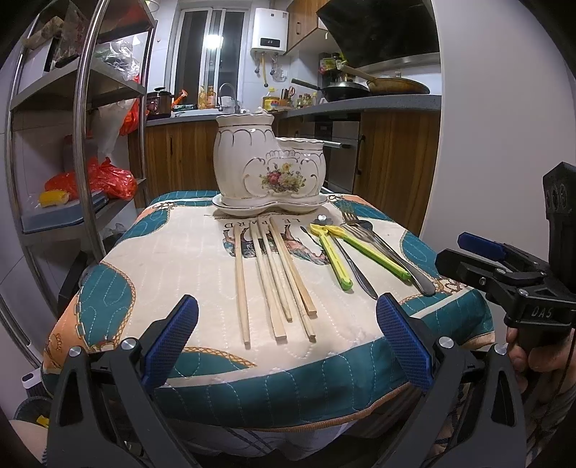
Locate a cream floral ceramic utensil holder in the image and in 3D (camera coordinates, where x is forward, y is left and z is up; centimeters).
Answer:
[268, 169], at (29.7, 2.4, 9.3)

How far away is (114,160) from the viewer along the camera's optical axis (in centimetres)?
109.2

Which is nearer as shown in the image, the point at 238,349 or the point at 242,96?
the point at 238,349

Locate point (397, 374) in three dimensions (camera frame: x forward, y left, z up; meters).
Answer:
(0.119, -0.079, -0.098)

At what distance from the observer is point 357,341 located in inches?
5.40

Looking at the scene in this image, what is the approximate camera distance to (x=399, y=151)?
1.866 feet

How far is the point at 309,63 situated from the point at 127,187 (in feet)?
6.693

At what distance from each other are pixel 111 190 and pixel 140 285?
1.880ft

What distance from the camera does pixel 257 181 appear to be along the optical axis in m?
0.301

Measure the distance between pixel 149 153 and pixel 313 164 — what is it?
162.7 centimetres

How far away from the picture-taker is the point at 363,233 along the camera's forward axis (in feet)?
0.984

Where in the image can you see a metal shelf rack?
(82,118)

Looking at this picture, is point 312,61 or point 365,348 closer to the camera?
point 365,348

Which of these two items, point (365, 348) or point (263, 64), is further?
point (263, 64)

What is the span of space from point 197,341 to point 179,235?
0.173 meters

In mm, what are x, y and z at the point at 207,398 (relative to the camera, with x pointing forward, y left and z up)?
(100, 46, -97)

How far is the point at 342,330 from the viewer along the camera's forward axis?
14.6 centimetres

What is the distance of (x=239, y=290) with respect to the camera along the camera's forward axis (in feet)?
0.593

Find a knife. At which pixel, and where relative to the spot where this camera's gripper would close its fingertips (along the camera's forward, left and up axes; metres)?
(354, 268), offset (0.088, -0.071, 0.002)

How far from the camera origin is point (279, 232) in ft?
0.947
